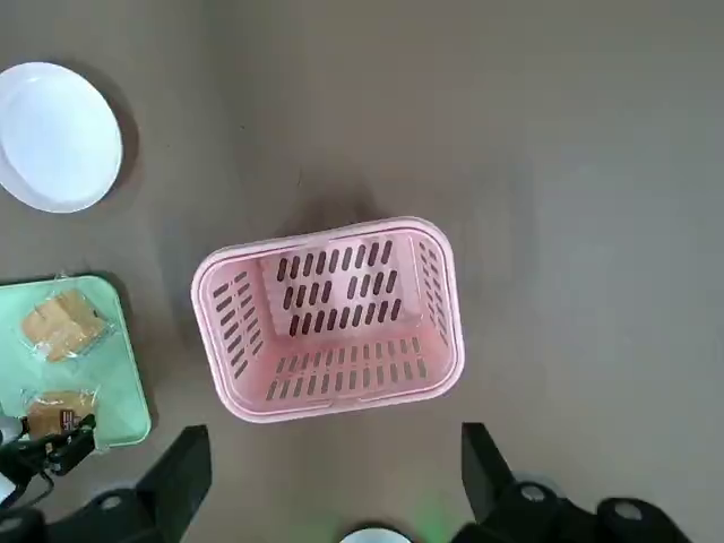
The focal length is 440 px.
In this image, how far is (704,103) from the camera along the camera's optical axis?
54.1 cm

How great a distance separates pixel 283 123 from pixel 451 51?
0.228 metres

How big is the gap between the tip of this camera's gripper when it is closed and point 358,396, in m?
0.348

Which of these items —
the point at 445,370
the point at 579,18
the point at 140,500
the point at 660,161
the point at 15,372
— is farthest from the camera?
the point at 15,372

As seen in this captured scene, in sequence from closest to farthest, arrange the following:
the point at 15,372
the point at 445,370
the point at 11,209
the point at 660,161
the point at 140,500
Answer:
the point at 140,500
the point at 445,370
the point at 660,161
the point at 11,209
the point at 15,372

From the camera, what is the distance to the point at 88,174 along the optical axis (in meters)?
0.582

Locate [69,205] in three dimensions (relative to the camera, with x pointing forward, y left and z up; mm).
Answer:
(587, 397, 92)

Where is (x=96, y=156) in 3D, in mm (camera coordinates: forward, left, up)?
(576, 354, 155)

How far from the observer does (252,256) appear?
457 mm

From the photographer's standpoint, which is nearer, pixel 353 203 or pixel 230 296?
pixel 230 296

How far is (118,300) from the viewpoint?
2.032ft

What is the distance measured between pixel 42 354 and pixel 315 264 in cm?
39.4

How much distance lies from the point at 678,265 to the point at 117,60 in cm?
78.4

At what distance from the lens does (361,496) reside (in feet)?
2.252

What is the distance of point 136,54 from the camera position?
1.798ft

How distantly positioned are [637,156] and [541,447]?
0.434m

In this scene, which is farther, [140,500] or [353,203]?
[353,203]

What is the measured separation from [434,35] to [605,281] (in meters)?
0.394

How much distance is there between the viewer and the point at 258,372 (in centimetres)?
55.6

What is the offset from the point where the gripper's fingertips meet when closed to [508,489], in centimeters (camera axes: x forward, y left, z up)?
(-5.4, -4.2, 0.4)

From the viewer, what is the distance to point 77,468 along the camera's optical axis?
69.0cm

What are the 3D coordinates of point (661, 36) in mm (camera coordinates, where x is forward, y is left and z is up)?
(525, -360, 286)

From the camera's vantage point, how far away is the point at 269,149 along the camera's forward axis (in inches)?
22.45

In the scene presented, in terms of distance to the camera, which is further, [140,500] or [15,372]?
[15,372]

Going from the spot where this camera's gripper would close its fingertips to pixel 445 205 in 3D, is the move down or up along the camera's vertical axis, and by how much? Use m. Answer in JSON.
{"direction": "up", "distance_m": 0.145}

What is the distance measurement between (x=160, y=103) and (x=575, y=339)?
2.120 feet

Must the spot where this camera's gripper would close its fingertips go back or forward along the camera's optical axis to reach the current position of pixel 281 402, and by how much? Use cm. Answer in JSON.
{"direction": "forward", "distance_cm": 35.2}
